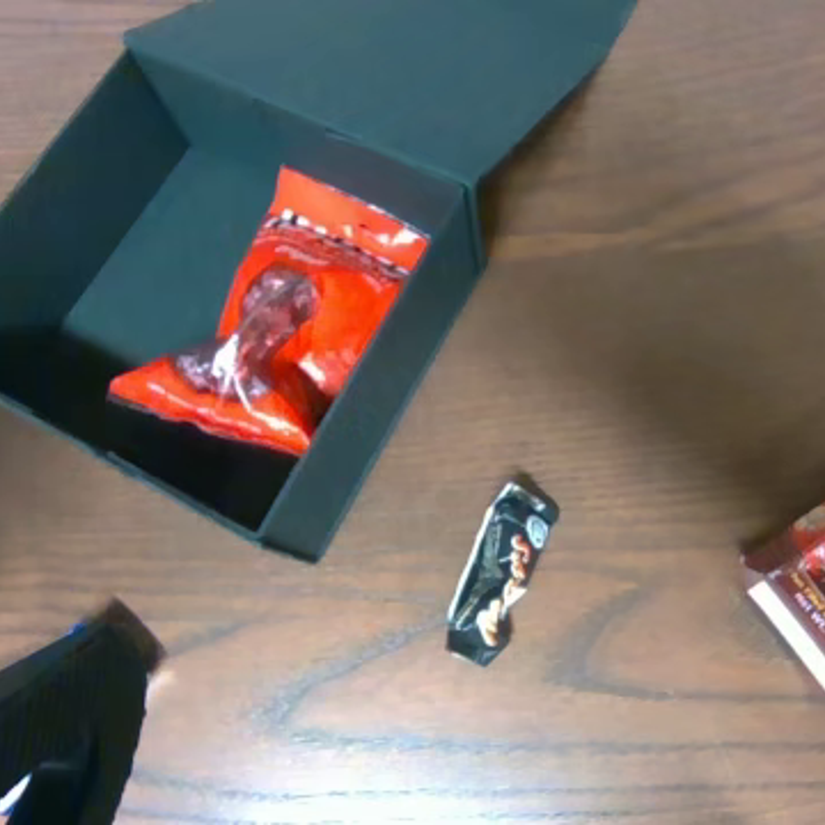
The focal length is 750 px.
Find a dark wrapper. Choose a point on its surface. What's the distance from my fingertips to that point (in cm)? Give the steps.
Where the fingertips would meet: pixel (500, 682), depth ≈ 9.5 cm
Dark wrapper: pixel (521, 516), depth ≈ 34.9 cm
Ahead = object depth - fingertip depth = 34.9 - 9.5 = 25.4 cm
Right of the fingertips ≈ 0.9 cm
Down from the fingertips ≈ 1.6 cm
Straight-line distance = sqrt(ahead^2 + right^2 + down^2) = sqrt(25.4^2 + 0.9^2 + 1.6^2) = 25.5 cm
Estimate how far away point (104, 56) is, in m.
0.465
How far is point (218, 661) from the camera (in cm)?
35.3
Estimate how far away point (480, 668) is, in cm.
34.8
